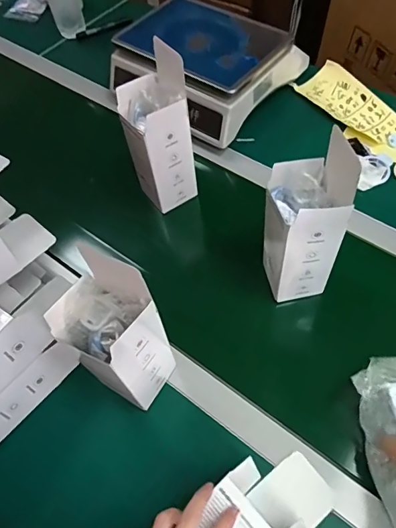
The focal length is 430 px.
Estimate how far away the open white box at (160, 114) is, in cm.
63.2
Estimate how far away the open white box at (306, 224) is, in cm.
53.7
